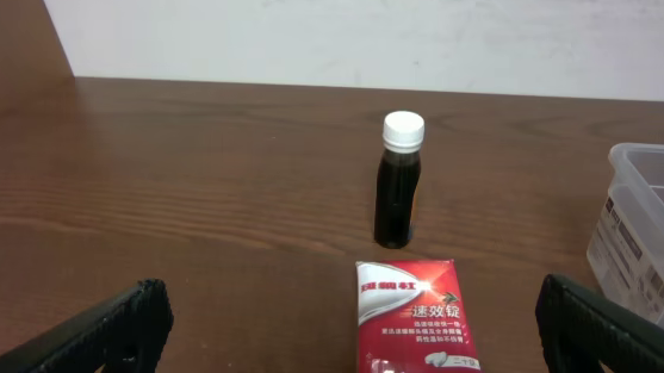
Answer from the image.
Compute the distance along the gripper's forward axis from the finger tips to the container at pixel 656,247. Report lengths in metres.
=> 0.112 metres
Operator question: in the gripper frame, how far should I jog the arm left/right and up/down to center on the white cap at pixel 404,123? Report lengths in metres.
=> right: 0.043 metres and down: 0.028 metres
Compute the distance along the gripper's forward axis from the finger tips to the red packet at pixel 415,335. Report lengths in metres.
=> 0.086 metres
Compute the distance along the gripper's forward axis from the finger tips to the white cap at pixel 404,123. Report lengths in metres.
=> 0.193 metres
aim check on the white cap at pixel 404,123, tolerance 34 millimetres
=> no
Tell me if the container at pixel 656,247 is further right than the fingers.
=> yes
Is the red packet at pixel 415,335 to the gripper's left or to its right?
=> right
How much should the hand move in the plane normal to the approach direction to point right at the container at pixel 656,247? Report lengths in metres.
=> right: 0.186 metres and down: 0.075 metres
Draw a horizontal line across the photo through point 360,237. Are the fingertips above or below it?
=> below
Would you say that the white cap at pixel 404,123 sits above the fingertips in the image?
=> yes
